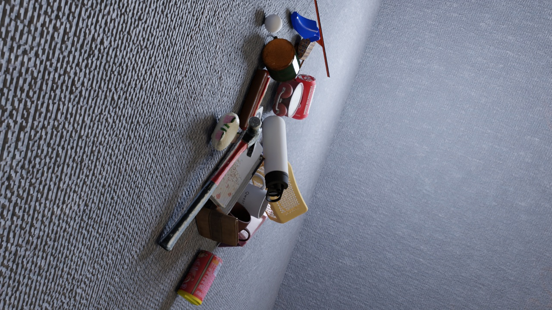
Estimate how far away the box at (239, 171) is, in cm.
99.3
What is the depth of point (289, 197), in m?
1.173
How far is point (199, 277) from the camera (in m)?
0.969
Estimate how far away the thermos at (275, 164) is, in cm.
110.2
